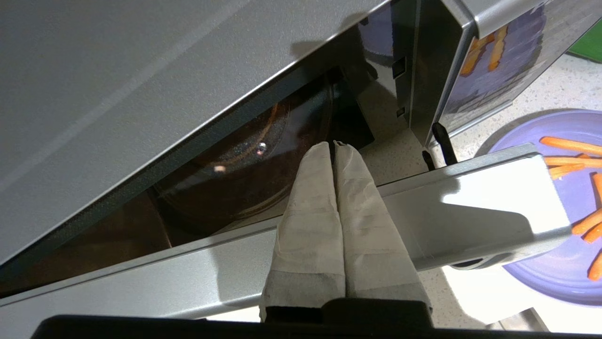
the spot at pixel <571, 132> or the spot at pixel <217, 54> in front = spot at pixel <217, 54>
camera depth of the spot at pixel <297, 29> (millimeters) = 115
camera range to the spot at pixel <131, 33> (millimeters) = 142
